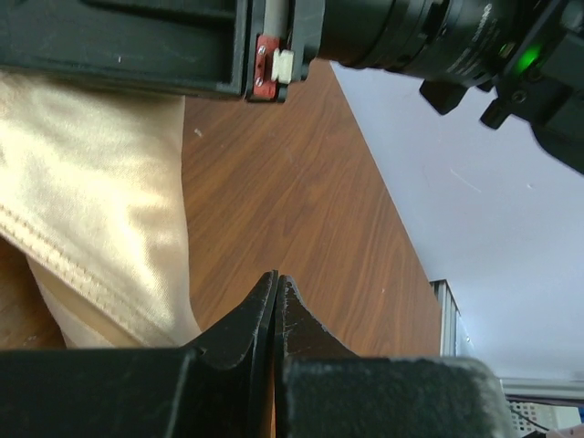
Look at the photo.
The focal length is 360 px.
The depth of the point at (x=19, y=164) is 11.7 cm.
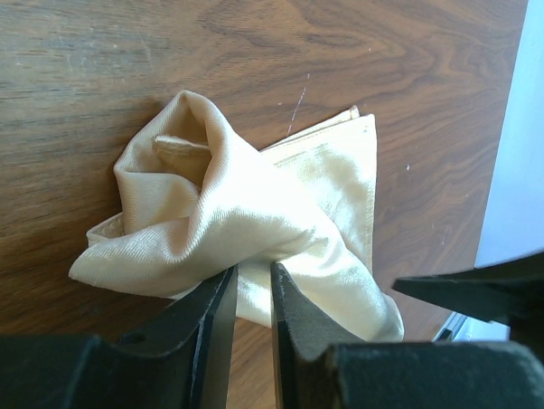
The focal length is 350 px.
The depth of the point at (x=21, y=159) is 9.4 cm.
